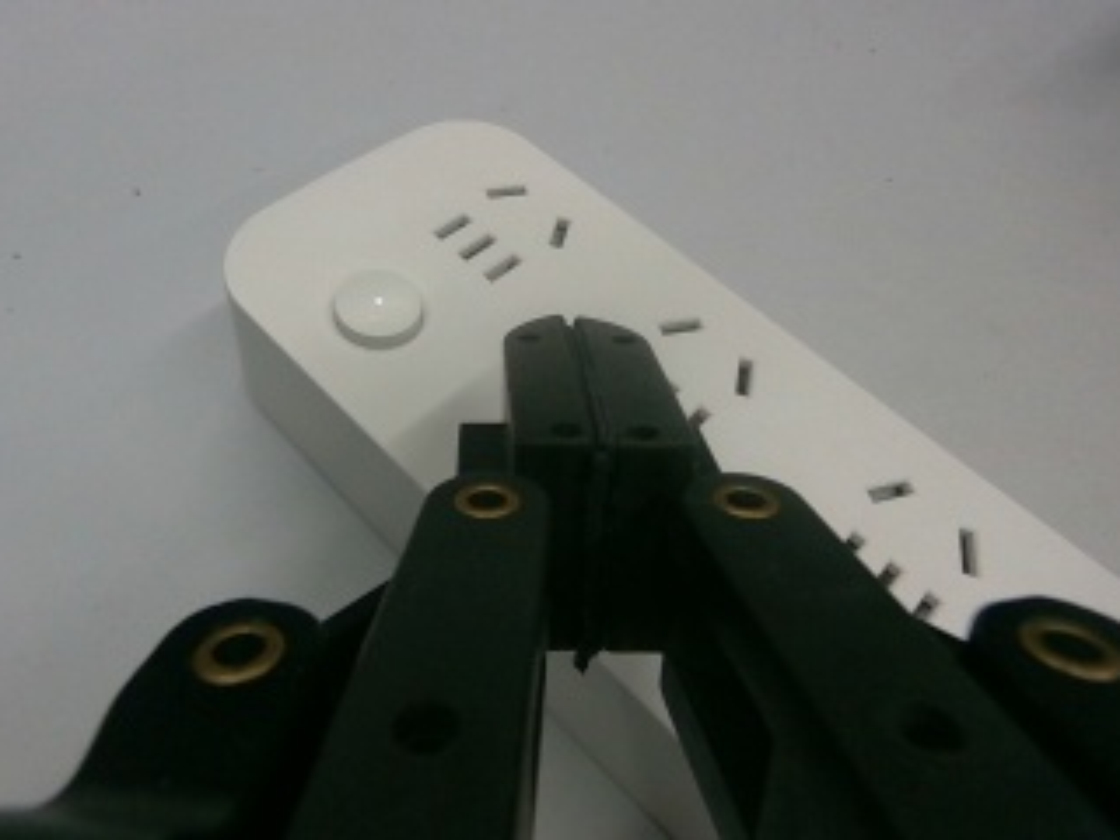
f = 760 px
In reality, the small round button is 14 mm wide.
